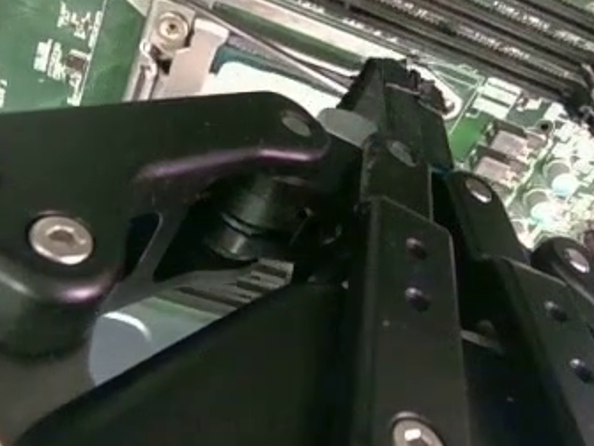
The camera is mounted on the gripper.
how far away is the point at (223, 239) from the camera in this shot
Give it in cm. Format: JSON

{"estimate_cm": 10.7}

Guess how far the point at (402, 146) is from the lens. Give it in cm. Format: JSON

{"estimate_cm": 12.3}

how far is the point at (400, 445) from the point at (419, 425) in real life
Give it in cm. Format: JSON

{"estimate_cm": 0.3}

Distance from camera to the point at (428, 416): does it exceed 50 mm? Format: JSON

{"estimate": true}

